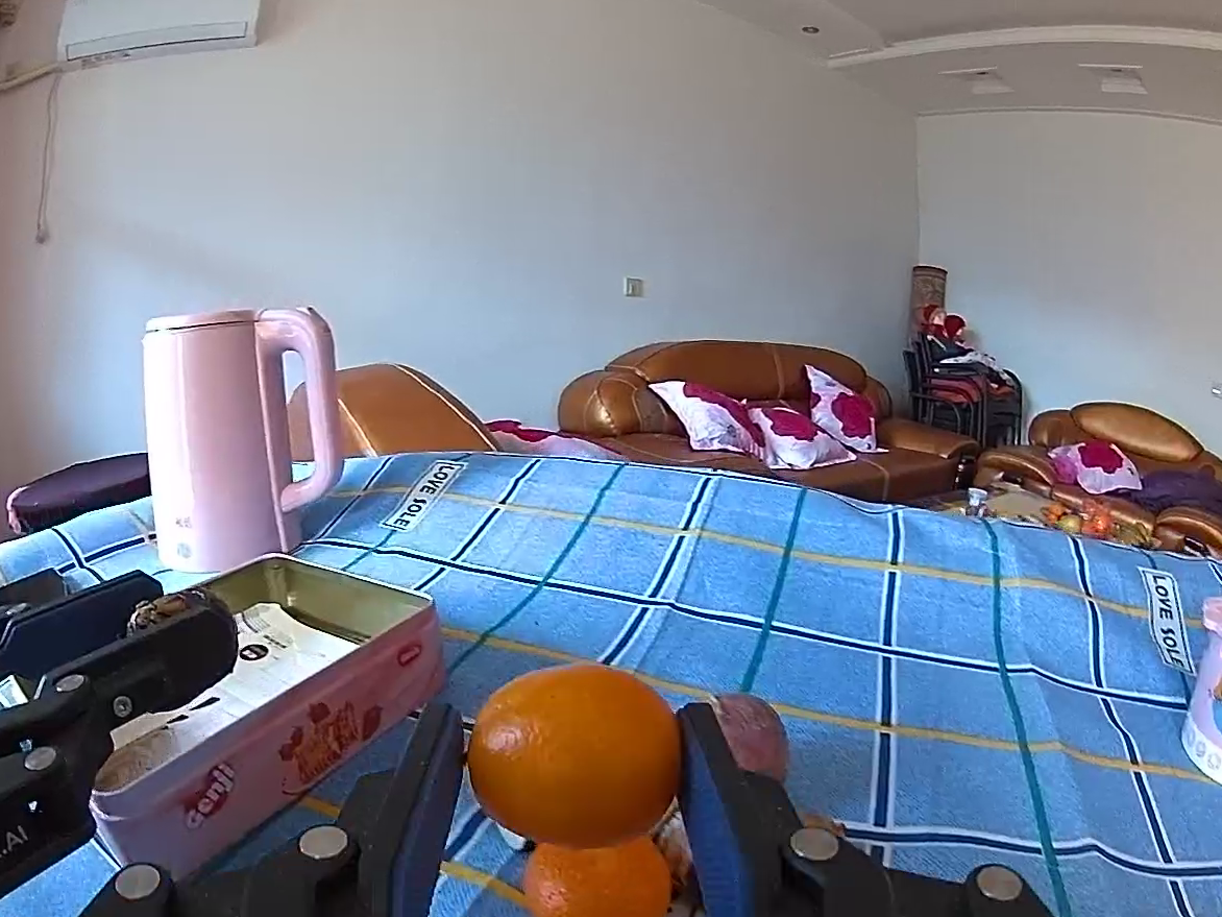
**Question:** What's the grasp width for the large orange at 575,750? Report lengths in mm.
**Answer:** About 36 mm

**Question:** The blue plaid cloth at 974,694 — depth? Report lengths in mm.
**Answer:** About 300 mm

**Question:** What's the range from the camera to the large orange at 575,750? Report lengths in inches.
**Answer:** About 4.0 in

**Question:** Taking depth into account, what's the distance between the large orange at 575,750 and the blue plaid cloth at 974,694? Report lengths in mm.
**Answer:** About 307 mm

